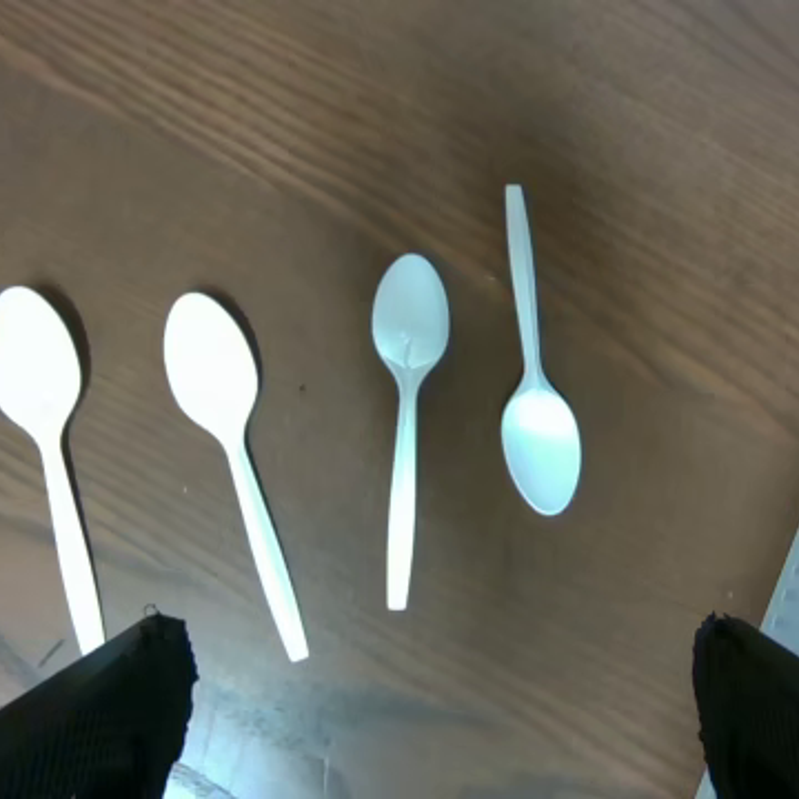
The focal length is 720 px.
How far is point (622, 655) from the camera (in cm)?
33.8
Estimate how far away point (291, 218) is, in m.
0.35
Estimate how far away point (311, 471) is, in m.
0.33
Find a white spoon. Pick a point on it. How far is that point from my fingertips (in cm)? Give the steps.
Where the fingertips would meet: at (428, 655), depth ≈ 9.5 cm
White spoon: at (211, 367), depth ≈ 32.7 cm
Forward = object depth - fingertip depth = 32.7 - 9.5 = 23.2 cm
Right of the fingertips ≈ -10.1 cm
Down from the fingertips ≈ -4.9 cm
Straight-line distance = √(forward² + right² + down²) = √(23.2² + (-10.1)² + (-4.9)²) = 25.8 cm
